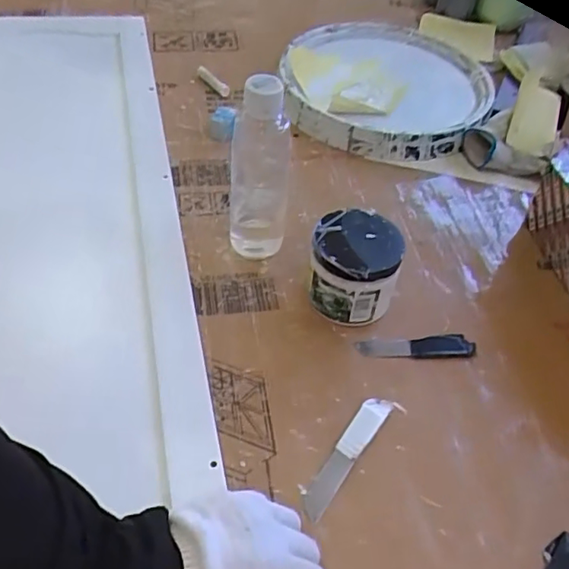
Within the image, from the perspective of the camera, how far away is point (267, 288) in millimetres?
566

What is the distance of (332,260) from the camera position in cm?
49.3

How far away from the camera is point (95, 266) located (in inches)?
37.66

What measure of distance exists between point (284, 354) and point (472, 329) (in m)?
0.175

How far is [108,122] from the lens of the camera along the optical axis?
0.791 meters

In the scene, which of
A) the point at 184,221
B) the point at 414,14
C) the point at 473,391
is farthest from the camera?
the point at 414,14

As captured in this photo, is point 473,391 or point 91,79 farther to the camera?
point 91,79

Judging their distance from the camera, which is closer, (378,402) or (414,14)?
(378,402)

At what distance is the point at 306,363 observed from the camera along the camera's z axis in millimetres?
509

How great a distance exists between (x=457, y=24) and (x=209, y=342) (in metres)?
0.605

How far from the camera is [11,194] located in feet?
3.081

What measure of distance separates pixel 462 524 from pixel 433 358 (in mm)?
144

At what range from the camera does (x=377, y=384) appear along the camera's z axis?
500 millimetres

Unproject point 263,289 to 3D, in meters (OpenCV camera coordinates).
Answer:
(-0.020, 0.005, 0.564)

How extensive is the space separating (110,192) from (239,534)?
2.046ft

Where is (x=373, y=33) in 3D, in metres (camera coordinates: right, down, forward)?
(0.121, -0.340, 0.796)

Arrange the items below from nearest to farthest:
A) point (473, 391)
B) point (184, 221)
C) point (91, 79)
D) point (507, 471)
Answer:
point (507, 471) < point (473, 391) < point (184, 221) < point (91, 79)

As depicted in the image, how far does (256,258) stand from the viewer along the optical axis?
23.21 inches

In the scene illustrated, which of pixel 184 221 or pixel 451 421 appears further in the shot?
pixel 184 221

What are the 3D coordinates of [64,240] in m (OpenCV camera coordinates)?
(-0.360, -0.071, 0.961)

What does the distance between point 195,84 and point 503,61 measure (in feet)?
1.458

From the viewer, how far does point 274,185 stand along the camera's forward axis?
56.9 cm

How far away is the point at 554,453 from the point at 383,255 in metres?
0.205
